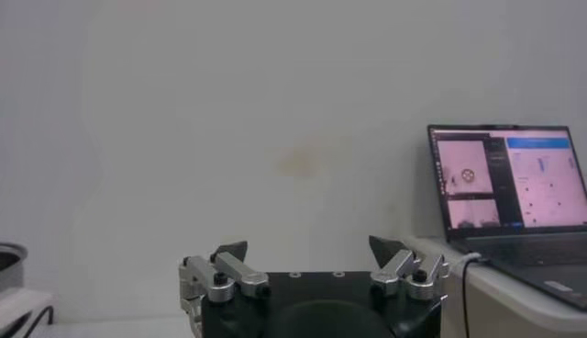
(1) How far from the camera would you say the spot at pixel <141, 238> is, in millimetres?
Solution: 623
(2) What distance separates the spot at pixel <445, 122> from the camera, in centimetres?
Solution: 70.4
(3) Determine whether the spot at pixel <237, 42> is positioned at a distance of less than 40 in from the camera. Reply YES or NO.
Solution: YES
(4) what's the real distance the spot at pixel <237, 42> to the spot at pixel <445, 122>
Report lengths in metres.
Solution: 0.503
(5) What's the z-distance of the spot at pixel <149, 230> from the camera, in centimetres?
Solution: 62.4
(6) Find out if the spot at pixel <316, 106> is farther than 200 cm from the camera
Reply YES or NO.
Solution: NO
